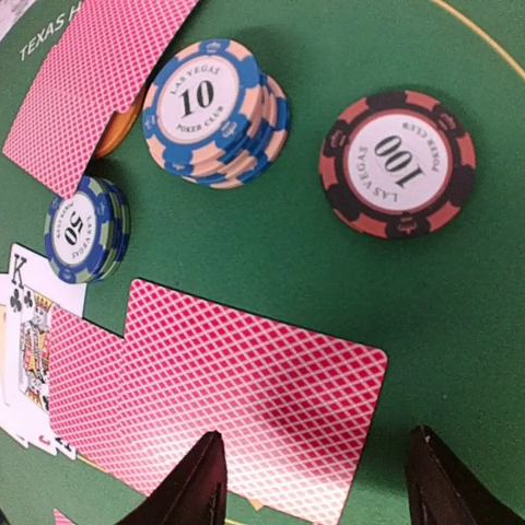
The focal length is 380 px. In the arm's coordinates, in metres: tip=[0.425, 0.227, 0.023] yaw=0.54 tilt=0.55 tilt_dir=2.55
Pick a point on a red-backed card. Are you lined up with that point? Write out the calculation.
Red-backed card: at (290, 393)
Spot straight below the gripper: (325, 438)
Error right in the picture: about -0.011 m
Error up in the picture: about 0.013 m
Picture right, in the arm's axes = (cos(yaw), sin(yaw)) = (cos(0.54), sin(0.54)) = (0.858, 0.514)
Picture up, in the arm's axes = (-sin(yaw), cos(yaw)) = (-0.514, 0.858)
Move = error right * picture right + error up * picture up = -0.011 * (0.858, 0.514) + 0.013 * (-0.514, 0.858) = (-0.016, 0.005) m
New position = tip + move = (0.425, 0.227) + (-0.016, 0.005) = (0.409, 0.232) m
Distance to move = sqrt((-0.016)^2 + 0.005^2) = 0.017 m
Lined up (within 0.02 m)? 0.017 < 0.02, so yes
